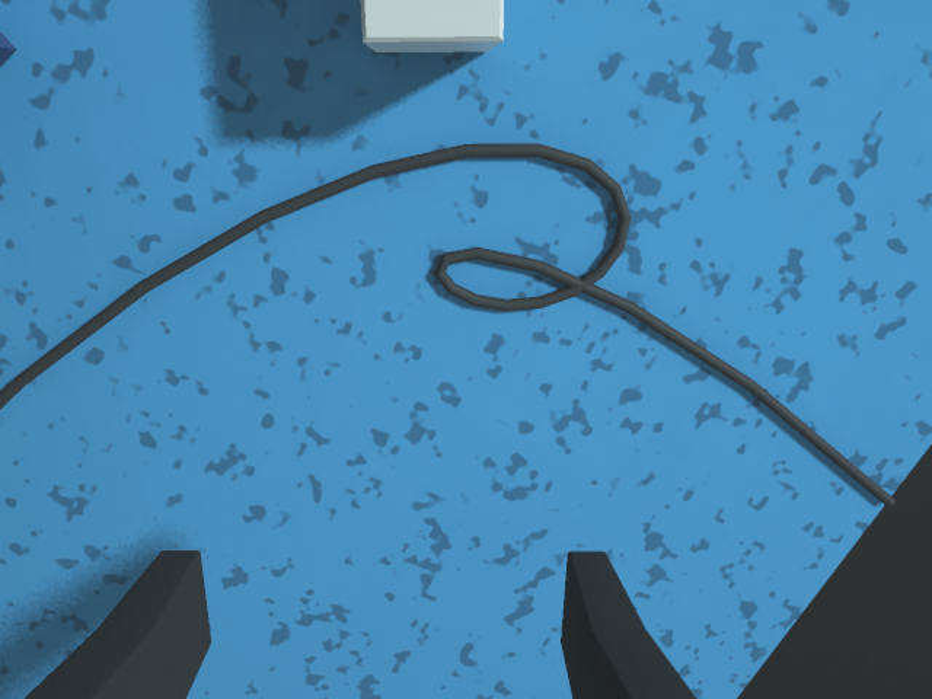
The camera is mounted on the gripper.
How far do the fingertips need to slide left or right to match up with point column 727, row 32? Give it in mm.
right 87 mm

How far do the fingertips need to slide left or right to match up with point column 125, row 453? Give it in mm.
left 93 mm

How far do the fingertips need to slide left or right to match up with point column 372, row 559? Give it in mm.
left 17 mm

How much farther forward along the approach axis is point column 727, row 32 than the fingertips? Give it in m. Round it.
approximately 0.11 m

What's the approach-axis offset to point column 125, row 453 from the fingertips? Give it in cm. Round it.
approximately 10 cm

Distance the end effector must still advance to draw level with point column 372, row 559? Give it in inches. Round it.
approximately 4 in

